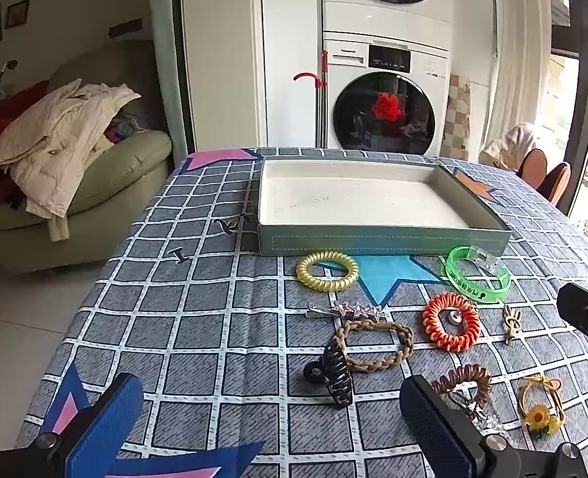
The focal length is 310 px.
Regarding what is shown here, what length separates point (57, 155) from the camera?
79.5cm

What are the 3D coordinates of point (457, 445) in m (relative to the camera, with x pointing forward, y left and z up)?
(0.060, -0.046, -0.052)

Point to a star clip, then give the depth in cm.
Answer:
[346,311], 23.1 cm

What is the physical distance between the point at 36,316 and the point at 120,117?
0.897 meters

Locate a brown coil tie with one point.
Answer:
(462, 376)

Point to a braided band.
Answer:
(375, 346)

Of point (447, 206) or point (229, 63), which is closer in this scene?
point (447, 206)

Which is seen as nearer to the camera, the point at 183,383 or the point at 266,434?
the point at 266,434

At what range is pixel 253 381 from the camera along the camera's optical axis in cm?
18.3

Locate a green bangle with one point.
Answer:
[478,276]

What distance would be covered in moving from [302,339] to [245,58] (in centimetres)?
108.9

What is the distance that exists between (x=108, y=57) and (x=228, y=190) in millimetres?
1428

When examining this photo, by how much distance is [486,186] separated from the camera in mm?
516

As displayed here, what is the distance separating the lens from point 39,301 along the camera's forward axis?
0.971 m

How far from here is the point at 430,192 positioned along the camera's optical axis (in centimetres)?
45.4

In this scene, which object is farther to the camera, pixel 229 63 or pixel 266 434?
pixel 229 63

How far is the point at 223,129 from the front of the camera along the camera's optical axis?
1142 mm

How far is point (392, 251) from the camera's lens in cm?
30.3

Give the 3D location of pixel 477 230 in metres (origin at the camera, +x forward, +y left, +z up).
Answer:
(0.292, -0.199, 0.016)

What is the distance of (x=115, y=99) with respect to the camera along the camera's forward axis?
979 mm

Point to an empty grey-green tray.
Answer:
(381, 241)

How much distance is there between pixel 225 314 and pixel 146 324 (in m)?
0.070

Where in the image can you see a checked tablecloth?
[217, 346]
